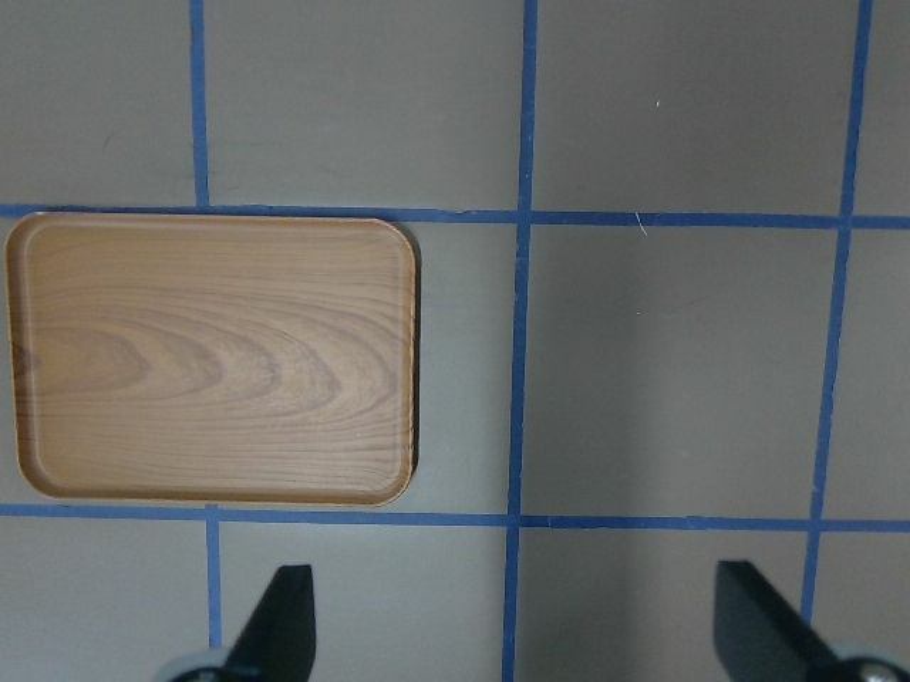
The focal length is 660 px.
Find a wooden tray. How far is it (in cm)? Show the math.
Position in the image: (204, 355)
Edges: (12, 354), (415, 362)
Apparent size = sqrt((415 - 12)**2 + (362 - 354)**2) = 403 px
Actual size ~ 31.3 cm
Depth = focal length * actual size / apparent size = 660 * 31.3 / 403 = 51.3 cm
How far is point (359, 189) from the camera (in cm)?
49.8
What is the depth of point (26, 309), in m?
0.51
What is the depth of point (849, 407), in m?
0.52
